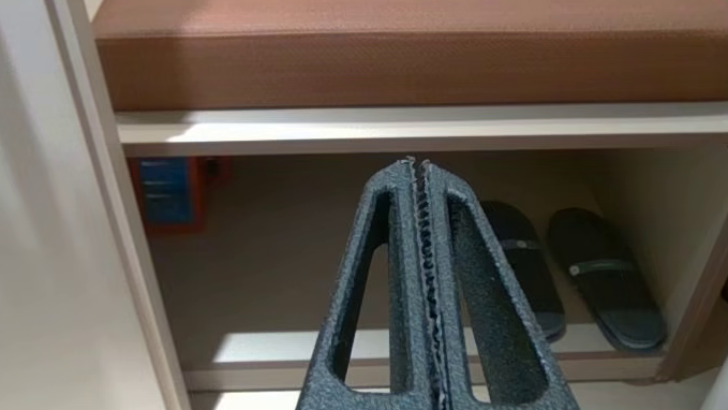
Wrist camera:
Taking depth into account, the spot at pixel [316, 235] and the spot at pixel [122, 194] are 50.9cm apart.
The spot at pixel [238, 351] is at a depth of 95.8cm.
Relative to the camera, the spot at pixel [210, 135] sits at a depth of 71.6cm.
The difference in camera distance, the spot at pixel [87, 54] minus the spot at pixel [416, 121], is -17.4cm.
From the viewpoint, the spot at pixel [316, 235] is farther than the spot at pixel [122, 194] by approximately 48.4cm.
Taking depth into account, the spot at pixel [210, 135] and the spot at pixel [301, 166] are 54.7cm apart.
